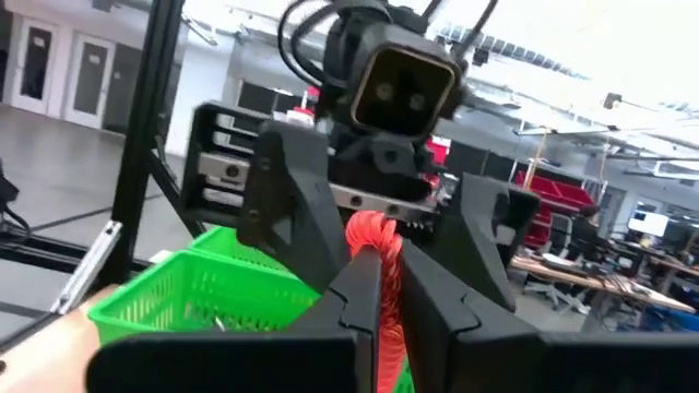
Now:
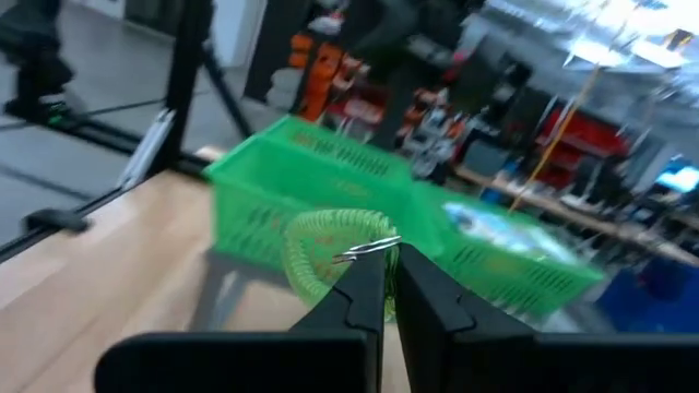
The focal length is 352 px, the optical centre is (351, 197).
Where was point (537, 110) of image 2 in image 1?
[504, 174]
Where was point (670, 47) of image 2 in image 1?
[606, 106]
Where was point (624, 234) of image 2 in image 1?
[612, 285]
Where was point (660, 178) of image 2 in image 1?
[631, 224]
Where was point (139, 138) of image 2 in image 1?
[85, 251]
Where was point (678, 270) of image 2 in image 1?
[675, 315]
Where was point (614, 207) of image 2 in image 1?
[596, 259]
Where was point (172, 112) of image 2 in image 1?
[119, 224]
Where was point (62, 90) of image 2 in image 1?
[7, 208]
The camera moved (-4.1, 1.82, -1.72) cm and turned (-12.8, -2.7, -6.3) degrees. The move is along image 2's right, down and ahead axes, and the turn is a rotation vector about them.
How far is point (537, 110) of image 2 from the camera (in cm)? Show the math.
Match in image 1: (504, 174)
Lens distortion: small
Corrected for the turn = (504, 174) rotated by (12.8, 2.7, 6.3) degrees = (536, 110)
Disparity in x = 536 - 537 = -1 px, too small to triangulate
Depth ≈ 437.1 cm
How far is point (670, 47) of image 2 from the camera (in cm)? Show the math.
Match in image 1: (606, 106)
Lens distortion: small
Corrected for the turn = (606, 106) rotated by (12.8, 2.7, 6.3) degrees = (669, 44)
Disparity in y = 44 - 47 = -3 px, too small to triangulate
Depth ≈ 376.8 cm
